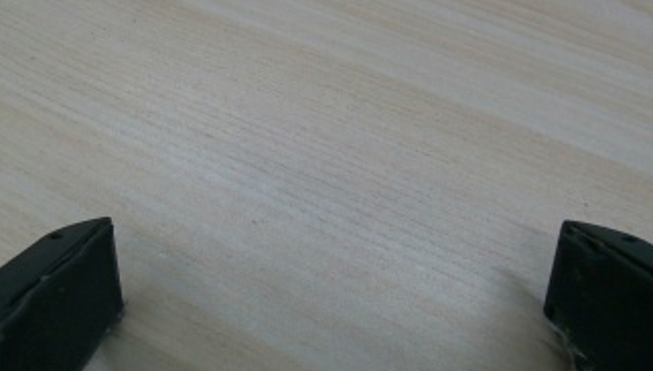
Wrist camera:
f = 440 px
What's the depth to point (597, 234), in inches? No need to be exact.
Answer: 3 in.
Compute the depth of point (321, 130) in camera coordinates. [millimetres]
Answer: 123 mm.
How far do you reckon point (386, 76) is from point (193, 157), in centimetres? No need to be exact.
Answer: 6 cm.
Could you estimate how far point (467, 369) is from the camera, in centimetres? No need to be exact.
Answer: 10 cm.
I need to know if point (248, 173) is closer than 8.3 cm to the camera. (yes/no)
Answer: No.
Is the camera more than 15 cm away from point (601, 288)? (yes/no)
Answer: No.
